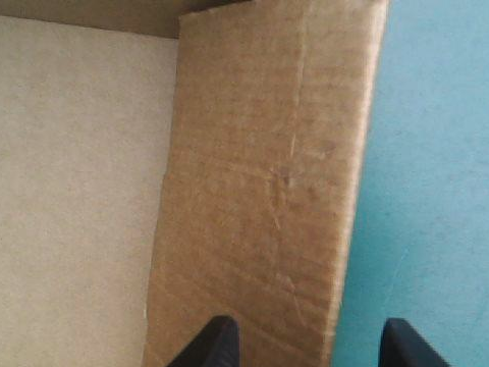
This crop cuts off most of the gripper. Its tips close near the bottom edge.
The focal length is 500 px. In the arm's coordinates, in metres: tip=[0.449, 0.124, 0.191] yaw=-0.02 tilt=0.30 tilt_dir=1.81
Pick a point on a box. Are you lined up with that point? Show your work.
Box: pixel (155, 201)
Spot straight below the gripper: (308, 353)
Offset right in the image: about -0.075 m
Offset up in the image: about 0.033 m
Image right, in the arm's axes = (cos(yaw), sin(yaw)) = (cos(-0.02), sin(-0.02)) = (1.000, -0.020)
Image up, in the arm's axes = (-sin(yaw), cos(yaw)) = (0.020, 1.000)
Move = offset right * image right + offset up * image up = -0.075 * (1.000, -0.020) + 0.033 * (0.020, 1.000) = (-0.074, 0.035) m
Goal = tip + move = (0.449, 0.124) + (-0.074, 0.035) = (0.375, 0.159) m
Length of the move = sqrt((-0.074)^2 + 0.035^2) = 0.082 m
Lined up (within 0.02 m)? 0.082 >= 0.02, so no
